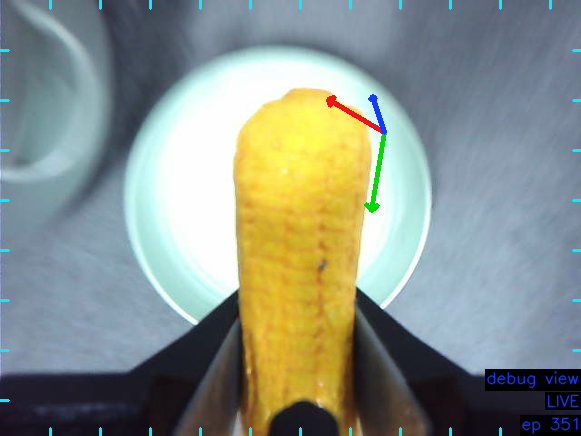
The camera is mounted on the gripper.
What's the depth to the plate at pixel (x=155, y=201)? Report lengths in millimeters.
280
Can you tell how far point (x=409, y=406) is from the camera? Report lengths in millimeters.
77
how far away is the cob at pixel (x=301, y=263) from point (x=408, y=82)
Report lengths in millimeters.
233
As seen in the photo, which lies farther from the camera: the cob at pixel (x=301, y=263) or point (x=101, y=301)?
point (x=101, y=301)
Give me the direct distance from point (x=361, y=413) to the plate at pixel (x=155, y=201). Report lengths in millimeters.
216
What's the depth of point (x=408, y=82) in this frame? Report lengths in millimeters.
286
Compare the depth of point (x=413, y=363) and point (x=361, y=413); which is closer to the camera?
point (x=413, y=363)
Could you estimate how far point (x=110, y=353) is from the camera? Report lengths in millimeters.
315
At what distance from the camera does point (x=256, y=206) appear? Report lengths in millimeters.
92
